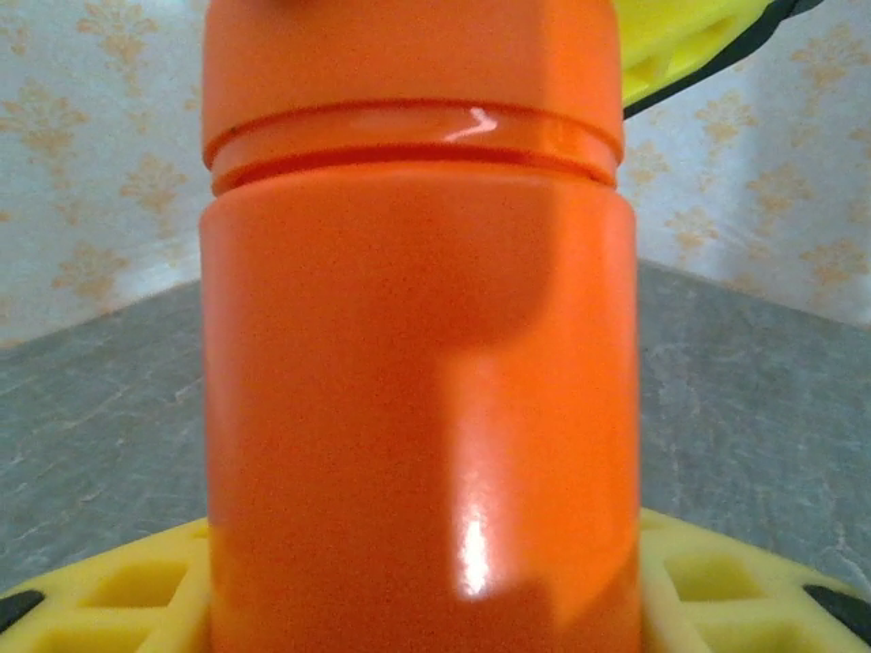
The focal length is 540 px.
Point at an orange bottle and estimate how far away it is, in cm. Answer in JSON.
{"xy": [422, 408], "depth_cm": 4.9}
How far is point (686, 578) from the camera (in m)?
0.067
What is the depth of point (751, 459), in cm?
34.4
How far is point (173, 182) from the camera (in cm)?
48.9
